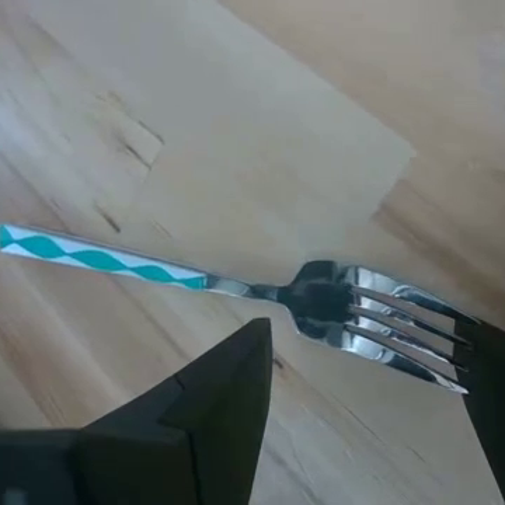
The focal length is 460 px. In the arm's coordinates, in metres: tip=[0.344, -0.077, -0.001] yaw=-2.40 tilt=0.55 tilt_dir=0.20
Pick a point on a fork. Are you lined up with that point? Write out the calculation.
Fork: pixel (362, 313)
Going straight down, the gripper lands at: (377, 324)
Offset right in the image ≈ -0.004 m
Offset up in the image ≈ 0.003 m
Image right, in the arm's axes = (cos(yaw), sin(yaw)) = (cos(-2.40), sin(-2.40)) = (-0.737, -0.675)
Image up, in the arm's axes = (-sin(yaw), cos(yaw)) = (0.675, -0.737)
Move = offset right × image right + offset up × image up = -0.004 × (-0.737, -0.675) + 0.003 × (0.675, -0.737) = (0.005, 0.000) m
Target = tip + move = (0.344, -0.077) + (0.005, 0.000) = (0.349, -0.077) m
Length of the move = √(0.005² + 0.000²) = 0.005 m
Lined up (within 0.02 m)? 0.005 < 0.02, so yes
